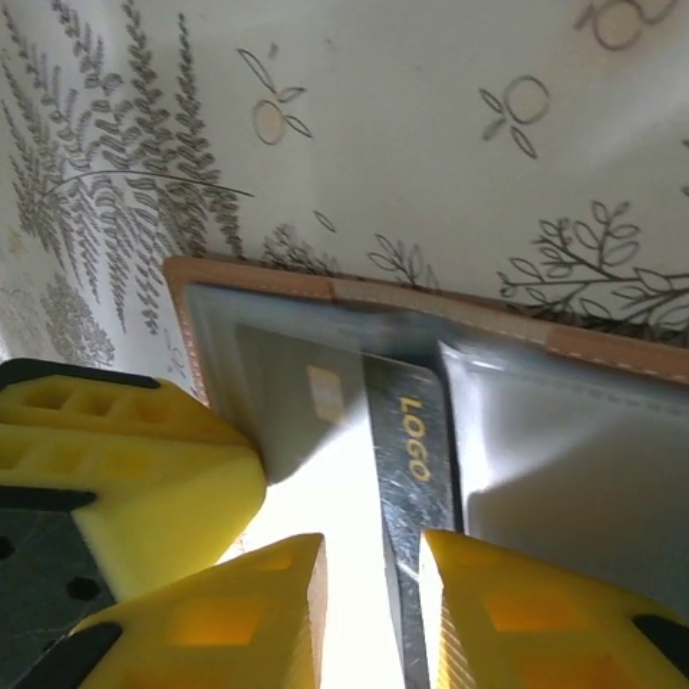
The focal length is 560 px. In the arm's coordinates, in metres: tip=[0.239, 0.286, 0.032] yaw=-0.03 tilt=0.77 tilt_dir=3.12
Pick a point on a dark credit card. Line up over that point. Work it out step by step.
Dark credit card: pixel (409, 431)
Going straight down, the gripper lands at: (426, 514)
Gap right in the picture ~ -0.005 m
Gap up in the picture ~ 0.017 m
Picture right, in the arm's axes = (cos(yaw), sin(yaw)) = (cos(-0.03), sin(-0.03)) = (1.000, -0.030)
Picture up, in the arm's axes = (-sin(yaw), cos(yaw)) = (0.030, 1.000)
Move = gap right * picture right + gap up * picture up = -0.005 * (1.000, -0.030) + 0.017 * (0.030, 1.000) = (-0.004, 0.017) m
Goal = tip + move = (0.239, 0.286) + (-0.004, 0.017) = (0.235, 0.303) m
Length of the move = sqrt((-0.004)**2 + 0.017**2) = 0.017 m
Lined up already (within 0.02 m)? 0.017 < 0.02, so yes
